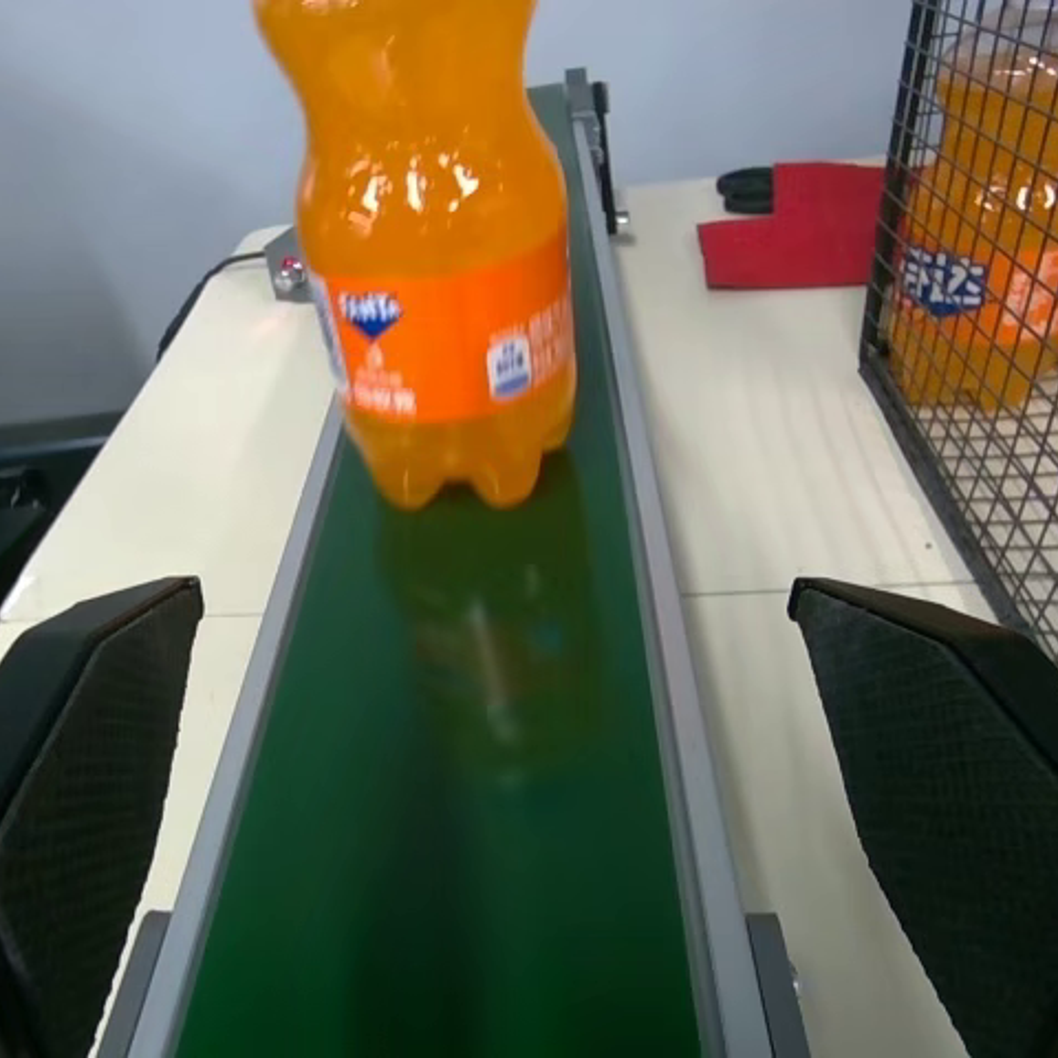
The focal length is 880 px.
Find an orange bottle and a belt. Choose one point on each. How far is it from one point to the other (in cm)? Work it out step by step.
Orange bottle: at (428, 256), depth ≈ 19.3 cm
Belt: at (463, 816), depth ≈ 15.4 cm
Difference in the image plane ≈ 11.2 cm
Depth difference = 19.3 - 15.4 = 3.9 cm
Straight-line distance = √(difference in the image plane² + depth difference²) = √(11.2² + 3.9²) = 11.9 cm
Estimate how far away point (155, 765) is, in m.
0.085
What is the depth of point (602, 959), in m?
0.131
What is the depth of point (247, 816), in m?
0.162
